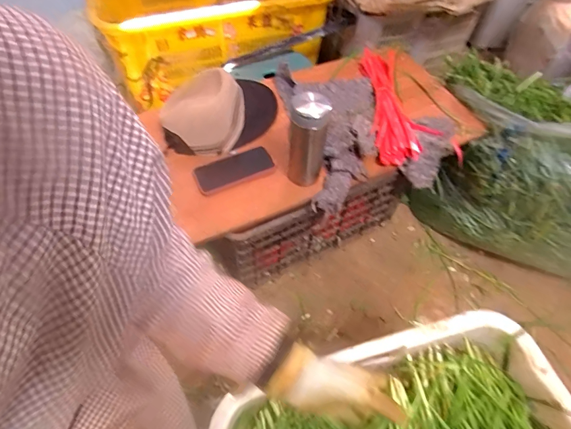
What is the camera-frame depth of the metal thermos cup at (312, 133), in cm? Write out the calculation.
Edges: (313, 92), (297, 185)
Actual span across the line of sight ≈ 17.9 cm
Apparent span = √((313 − 297)² + (185 − 92)²) = 94 px
Focal length ≈ 380 px
Distance = focal length × actual span ÷ apparent span = 380 × 17.9 ÷ 94 = 72.4 cm
